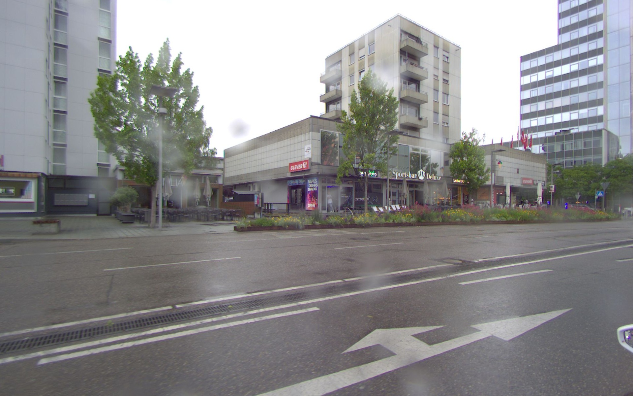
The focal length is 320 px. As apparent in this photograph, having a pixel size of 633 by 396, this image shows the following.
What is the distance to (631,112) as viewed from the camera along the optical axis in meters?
63.1

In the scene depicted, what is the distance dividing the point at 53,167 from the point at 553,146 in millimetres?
89098

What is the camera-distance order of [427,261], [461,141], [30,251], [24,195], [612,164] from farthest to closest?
[612,164]
[461,141]
[24,195]
[30,251]
[427,261]

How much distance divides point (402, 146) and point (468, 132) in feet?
23.7

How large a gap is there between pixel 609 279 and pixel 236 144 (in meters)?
37.9

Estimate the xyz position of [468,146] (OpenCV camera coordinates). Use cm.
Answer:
(1540, -532, 3344)

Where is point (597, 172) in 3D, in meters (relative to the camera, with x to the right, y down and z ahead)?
(54.86, -5.30, 63.85)

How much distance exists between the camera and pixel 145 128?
651 inches

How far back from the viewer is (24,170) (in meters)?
21.1

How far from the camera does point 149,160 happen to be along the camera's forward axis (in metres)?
16.5

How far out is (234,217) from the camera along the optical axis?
1460 cm

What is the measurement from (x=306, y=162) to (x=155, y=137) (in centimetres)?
1276

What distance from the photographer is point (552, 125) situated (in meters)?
76.5

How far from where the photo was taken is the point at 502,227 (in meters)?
17.1

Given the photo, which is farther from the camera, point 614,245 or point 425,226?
point 425,226

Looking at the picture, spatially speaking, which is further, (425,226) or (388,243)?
(425,226)

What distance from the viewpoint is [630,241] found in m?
12.0

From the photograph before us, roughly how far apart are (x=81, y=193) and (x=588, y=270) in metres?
31.7

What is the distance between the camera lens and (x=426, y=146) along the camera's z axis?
118 feet

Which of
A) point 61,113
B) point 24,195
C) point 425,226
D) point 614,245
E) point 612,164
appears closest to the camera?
point 614,245

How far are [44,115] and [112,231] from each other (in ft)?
60.7

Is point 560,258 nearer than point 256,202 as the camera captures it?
Yes

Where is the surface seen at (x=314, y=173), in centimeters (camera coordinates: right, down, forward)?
(-41, -223, 2762)
